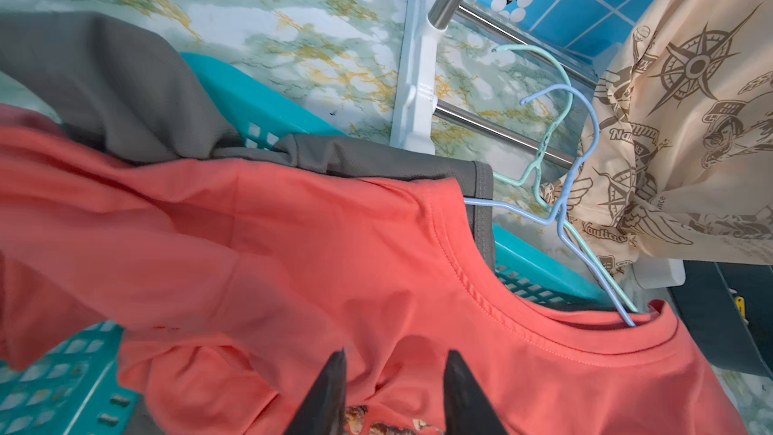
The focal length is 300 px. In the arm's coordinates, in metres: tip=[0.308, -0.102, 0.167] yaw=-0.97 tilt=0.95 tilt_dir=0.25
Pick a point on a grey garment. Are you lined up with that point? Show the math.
Grey garment: pixel (98, 82)
Spot straight below the gripper: (300, 346)
Error right in the picture ≈ -0.108 m
Error up in the picture ≈ 0.092 m
Picture right, in the arm's axes = (cos(yaw), sin(yaw)) = (cos(-0.97), sin(-0.97)) = (0.565, -0.825)
Picture up, in the arm's axes = (-sin(yaw), cos(yaw)) = (0.825, 0.565)
Move = error right * picture right + error up * picture up = -0.108 * (0.565, -0.825) + 0.092 * (0.825, 0.565) = (0.015, 0.141) m
Goal = tip + move = (0.308, -0.102) + (0.015, 0.141) = (0.323, 0.039) m
Distance to move = sqrt(0.015^2 + 0.141^2) = 0.142 m
Lined up (within 0.02 m)? 0.142 >= 0.02, so no
